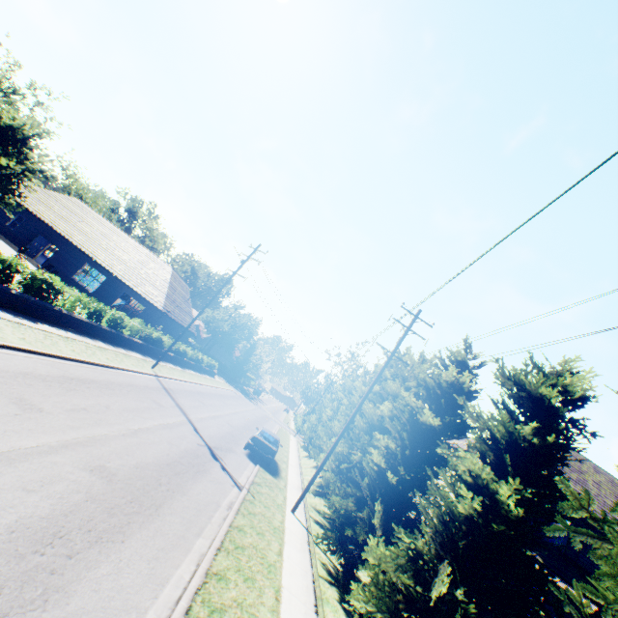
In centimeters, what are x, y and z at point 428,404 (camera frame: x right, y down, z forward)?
(522, 417, 1353)

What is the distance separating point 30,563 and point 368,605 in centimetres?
640

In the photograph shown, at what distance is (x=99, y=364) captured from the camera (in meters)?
14.5

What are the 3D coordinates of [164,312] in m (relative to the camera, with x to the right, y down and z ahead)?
(-13.64, 0.32, 29.20)

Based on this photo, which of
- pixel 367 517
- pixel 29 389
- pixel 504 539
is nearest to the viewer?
pixel 504 539

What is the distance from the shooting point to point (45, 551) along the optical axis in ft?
15.5

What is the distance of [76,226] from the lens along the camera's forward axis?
32.7 meters

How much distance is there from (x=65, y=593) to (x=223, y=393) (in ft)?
110

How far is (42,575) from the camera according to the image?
4406 millimetres

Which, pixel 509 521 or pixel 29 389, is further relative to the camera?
pixel 29 389

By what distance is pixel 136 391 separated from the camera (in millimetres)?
14844

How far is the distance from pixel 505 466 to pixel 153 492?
881 centimetres

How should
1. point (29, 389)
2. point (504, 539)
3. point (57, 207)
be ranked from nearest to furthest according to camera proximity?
point (504, 539), point (29, 389), point (57, 207)

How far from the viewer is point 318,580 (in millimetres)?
9734

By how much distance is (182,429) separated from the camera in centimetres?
1448

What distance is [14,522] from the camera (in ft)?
15.7

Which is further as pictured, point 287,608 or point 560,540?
point 560,540

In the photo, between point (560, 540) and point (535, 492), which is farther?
point (560, 540)

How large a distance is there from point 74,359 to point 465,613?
1500 centimetres

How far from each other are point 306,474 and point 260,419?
14591 millimetres

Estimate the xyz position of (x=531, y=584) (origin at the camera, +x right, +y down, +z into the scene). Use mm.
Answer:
(4426, 5482, 6145)

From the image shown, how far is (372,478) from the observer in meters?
12.6

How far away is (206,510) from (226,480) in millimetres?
3386
